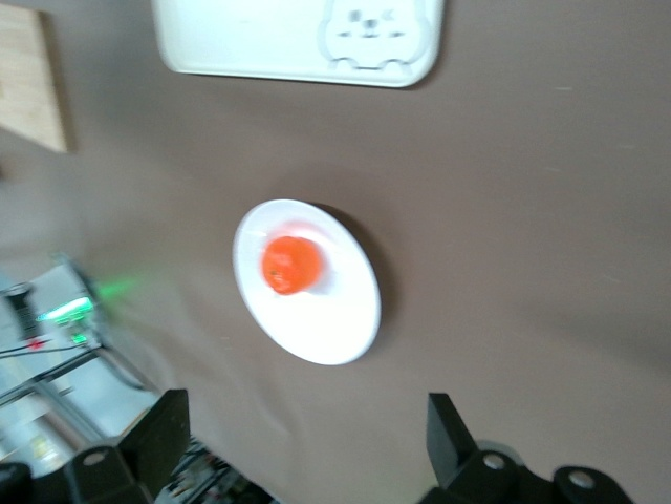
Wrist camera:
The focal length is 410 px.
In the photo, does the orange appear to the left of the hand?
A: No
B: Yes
B
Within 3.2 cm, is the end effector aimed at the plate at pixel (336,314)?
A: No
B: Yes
A
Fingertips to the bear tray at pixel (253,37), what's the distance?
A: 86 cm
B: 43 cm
B
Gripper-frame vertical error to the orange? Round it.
Up: 1 cm
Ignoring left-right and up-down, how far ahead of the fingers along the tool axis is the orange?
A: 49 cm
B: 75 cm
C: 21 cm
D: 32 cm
D
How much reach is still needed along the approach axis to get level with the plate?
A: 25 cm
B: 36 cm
B
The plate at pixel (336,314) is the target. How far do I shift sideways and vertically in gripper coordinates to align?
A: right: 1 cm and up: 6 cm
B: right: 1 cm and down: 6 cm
B
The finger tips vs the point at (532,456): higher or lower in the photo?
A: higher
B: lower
A
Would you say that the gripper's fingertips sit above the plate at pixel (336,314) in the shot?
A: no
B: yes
A
